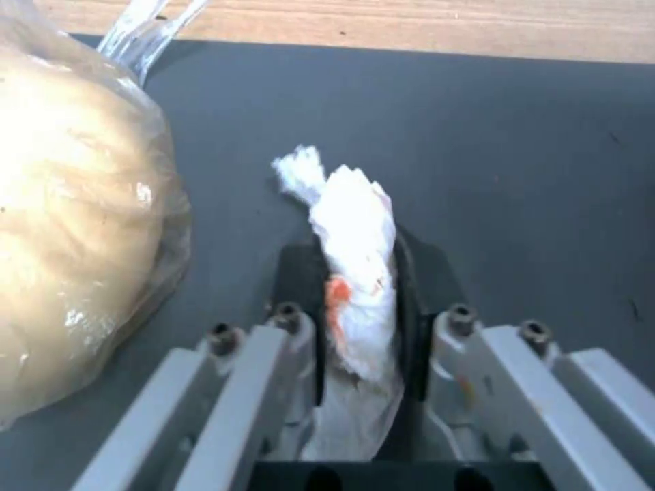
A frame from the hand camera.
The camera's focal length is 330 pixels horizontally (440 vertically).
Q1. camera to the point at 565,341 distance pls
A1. The depth is 4.4 inches.

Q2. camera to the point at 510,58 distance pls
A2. The depth is 7.1 inches.

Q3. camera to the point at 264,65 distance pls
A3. The depth is 6.4 inches.

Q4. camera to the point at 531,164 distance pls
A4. The depth is 5.8 inches.

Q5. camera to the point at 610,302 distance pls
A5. The depth is 4.7 inches.

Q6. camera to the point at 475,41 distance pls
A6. The depth is 7.3 inches.

